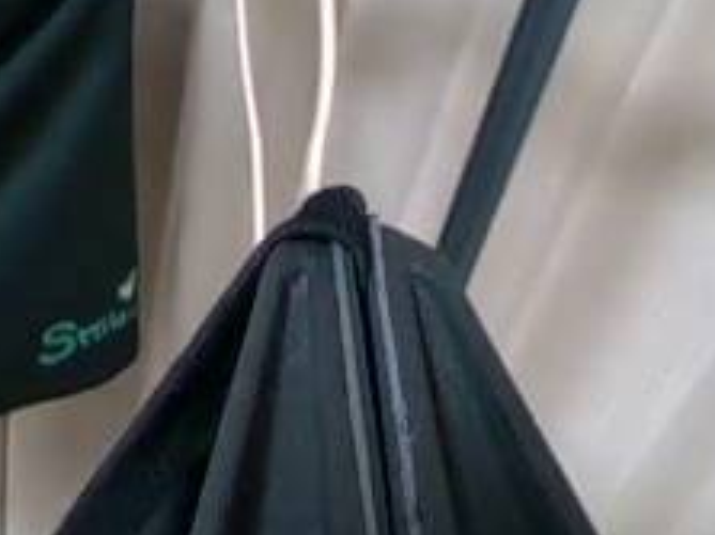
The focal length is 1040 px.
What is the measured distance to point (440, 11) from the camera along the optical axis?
0.646m

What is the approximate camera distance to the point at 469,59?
2.180ft

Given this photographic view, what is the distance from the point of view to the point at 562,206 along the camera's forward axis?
70.9cm

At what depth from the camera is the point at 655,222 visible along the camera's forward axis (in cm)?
69.4

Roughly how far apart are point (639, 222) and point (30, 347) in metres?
0.422

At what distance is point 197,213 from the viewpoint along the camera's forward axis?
81.9 centimetres

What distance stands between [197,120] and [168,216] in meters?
0.099

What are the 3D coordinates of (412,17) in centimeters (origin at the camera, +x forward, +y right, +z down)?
(65.5, 3.4, -15.4)

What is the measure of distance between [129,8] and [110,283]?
200 mm

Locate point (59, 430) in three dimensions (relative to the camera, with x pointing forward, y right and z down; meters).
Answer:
(1.041, -0.304, 0.169)

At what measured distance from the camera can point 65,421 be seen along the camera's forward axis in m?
1.030

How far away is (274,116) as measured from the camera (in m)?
0.744

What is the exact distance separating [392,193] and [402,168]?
0.025 meters

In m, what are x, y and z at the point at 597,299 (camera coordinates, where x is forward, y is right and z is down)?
(0.742, 0.169, 0.024)

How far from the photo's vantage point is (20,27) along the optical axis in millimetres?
581

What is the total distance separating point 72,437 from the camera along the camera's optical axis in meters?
1.040
